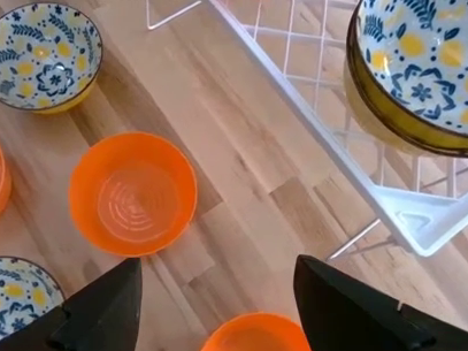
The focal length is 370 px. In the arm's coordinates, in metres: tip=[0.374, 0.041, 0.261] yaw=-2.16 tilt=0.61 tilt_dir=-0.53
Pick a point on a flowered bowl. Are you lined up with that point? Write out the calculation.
Flowered bowl: at (2, 291)
Where the gripper would land if lowered vertically: (211, 294)
Error right in the picture ≈ -0.199 m
Error up in the picture ≈ 0.001 m
Picture right, in the arm's axes = (cos(yaw), sin(yaw)) = (cos(-2.16), sin(-2.16)) = (-0.556, -0.831)
Picture up, in the arm's axes = (-sin(yaw), cos(yaw)) = (0.831, -0.556)
Move = error right × picture right + error up × picture up = -0.199 × (-0.556, -0.831) + 0.001 × (0.831, -0.556) = (0.111, 0.165) m
Target = tip + move = (0.374, 0.041) + (0.111, 0.165) = (0.485, 0.206) m
Distance to move = √(0.111² + 0.165²) = 0.199 m
Lined up (within 0.02 m)? 0.199 ≥ 0.02, so no
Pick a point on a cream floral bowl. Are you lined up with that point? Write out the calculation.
Cream floral bowl: at (454, 52)
Where the gripper would land if lowered vertically: (211, 294)
Error right in the picture ≈ 0.157 m
Error up in the picture ≈ 0.148 m
Picture right, in the arm's axes = (cos(yaw), sin(yaw)) = (cos(-2.16), sin(-2.16)) = (-0.556, -0.831)
Picture up, in the arm's axes = (-sin(yaw), cos(yaw)) = (0.831, -0.556)
Move = error right × picture right + error up × picture up = 0.157 × (-0.556, -0.831) + 0.148 × (0.831, -0.556) = (0.036, -0.213) m
Target = tip + move = (0.374, 0.041) + (0.036, -0.213) = (0.410, -0.172) m
Distance to move = √(0.036² + (-0.213)²) = 0.216 m
Lined up (within 0.02 m)? 0.216 ≥ 0.02, so no
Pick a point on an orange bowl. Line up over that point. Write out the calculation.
Orange bowl: at (132, 178)
Where the gripper would land if lowered vertically: (211, 294)
Error right in the picture ≈ -0.081 m
Error up in the picture ≈ 0.119 m
Picture right, in the arm's axes = (cos(yaw), sin(yaw)) = (cos(-2.16), sin(-2.16)) = (-0.556, -0.831)
Picture up, in the arm's axes = (-sin(yaw), cos(yaw)) = (0.831, -0.556)
Move = error right × picture right + error up × picture up = -0.081 × (-0.556, -0.831) + 0.119 × (0.831, -0.556) = (0.144, 0.001) m
Target = tip + move = (0.374, 0.041) + (0.144, 0.001) = (0.518, 0.042) m
Distance to move = √(0.144² + 0.001²) = 0.144 m
Lined up to begin with (within 0.02 m)? 0.144 ≥ 0.02, so no
